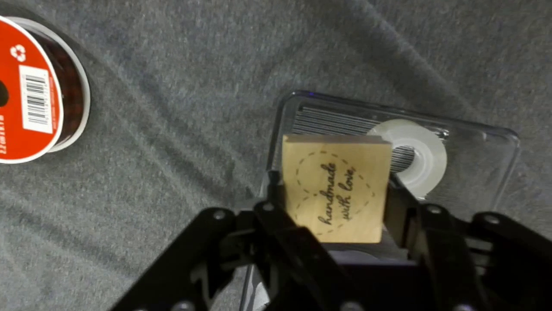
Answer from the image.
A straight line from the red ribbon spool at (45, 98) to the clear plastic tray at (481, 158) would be 31 cm long.
